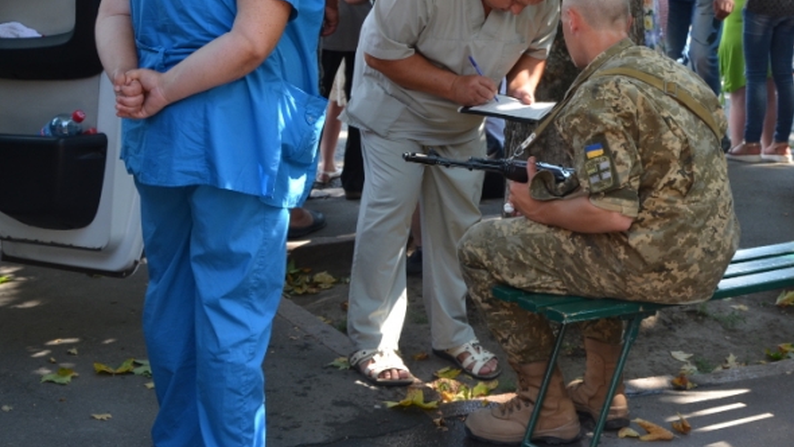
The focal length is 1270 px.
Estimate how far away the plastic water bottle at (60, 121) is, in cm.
426.6
